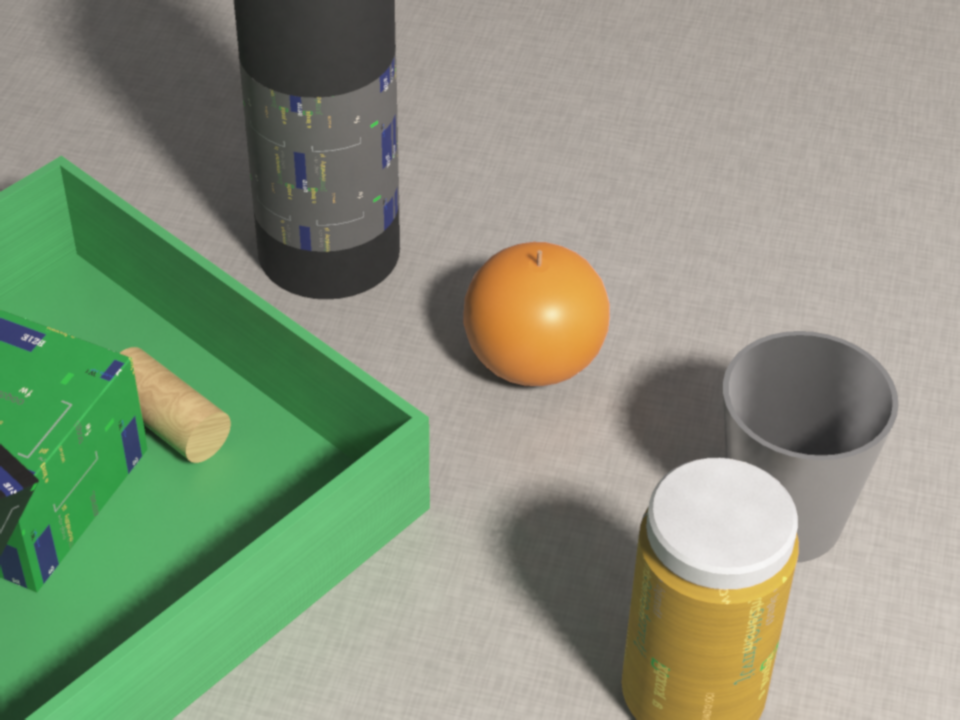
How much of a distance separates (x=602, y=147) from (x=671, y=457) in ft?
0.878

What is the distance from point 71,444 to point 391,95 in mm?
268

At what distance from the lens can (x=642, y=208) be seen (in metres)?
1.222

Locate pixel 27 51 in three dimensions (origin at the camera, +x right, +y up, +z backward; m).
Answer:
(-0.311, 0.212, -1.323)

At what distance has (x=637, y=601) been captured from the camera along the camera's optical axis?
2.958 feet

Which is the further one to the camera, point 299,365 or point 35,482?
point 299,365

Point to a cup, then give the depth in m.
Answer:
[810, 417], 1.040 m

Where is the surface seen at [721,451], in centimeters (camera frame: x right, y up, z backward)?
(13.6, -5.1, -108.3)

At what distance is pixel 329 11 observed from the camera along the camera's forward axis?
1.009m

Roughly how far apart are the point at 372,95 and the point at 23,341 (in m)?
0.232

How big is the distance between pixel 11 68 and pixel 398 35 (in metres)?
0.265

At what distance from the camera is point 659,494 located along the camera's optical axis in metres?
0.874

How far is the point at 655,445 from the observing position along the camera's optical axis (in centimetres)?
108.6

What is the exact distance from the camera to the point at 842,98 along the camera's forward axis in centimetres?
130.1

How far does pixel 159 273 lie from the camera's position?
1115 millimetres

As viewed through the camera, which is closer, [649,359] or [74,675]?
[74,675]

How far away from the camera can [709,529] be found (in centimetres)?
86.1

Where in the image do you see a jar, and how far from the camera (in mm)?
(709, 593), 858 mm
